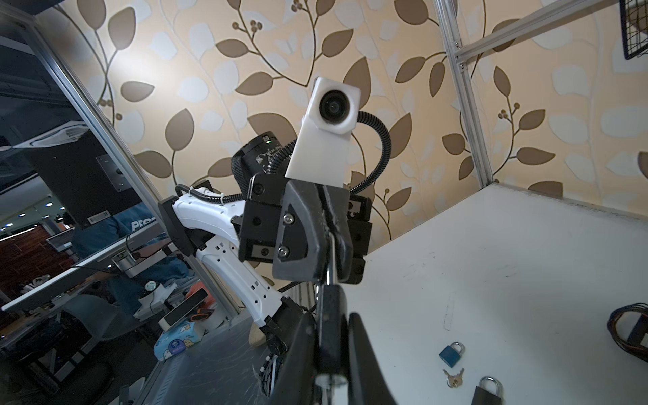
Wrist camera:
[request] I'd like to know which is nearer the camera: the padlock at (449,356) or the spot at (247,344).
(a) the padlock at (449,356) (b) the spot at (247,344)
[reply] (a)
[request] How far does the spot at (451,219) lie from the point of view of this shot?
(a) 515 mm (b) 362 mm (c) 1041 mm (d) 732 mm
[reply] (d)
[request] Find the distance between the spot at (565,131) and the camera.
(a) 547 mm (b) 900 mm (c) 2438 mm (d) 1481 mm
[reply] (a)
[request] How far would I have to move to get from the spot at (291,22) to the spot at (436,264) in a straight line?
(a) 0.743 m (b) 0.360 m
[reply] (a)
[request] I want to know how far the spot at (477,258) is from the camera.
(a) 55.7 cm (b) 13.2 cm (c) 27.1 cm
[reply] (a)
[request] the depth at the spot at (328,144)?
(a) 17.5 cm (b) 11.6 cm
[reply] (a)
